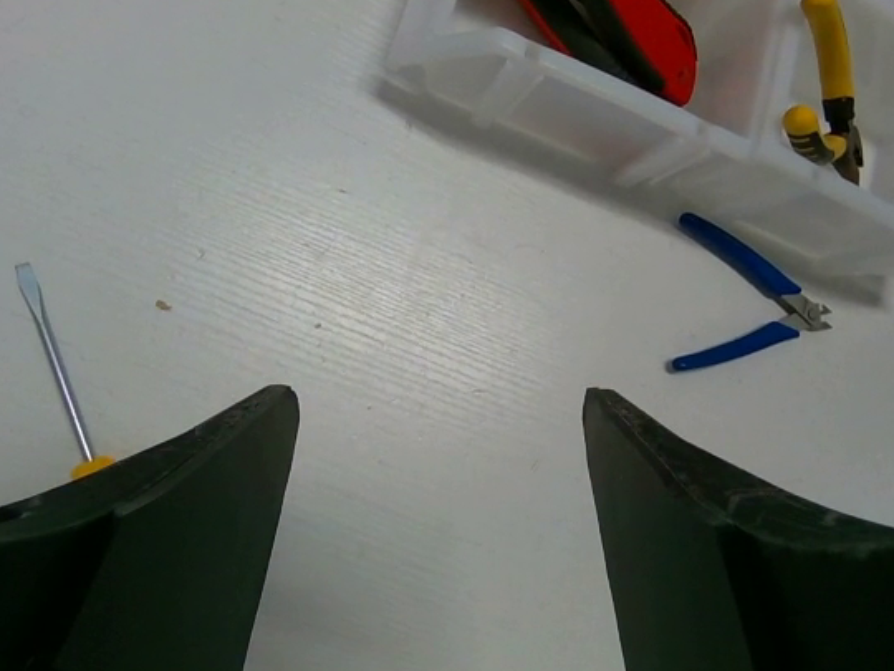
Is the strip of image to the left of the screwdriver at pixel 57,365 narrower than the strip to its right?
Yes
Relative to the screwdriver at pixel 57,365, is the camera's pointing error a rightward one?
Yes
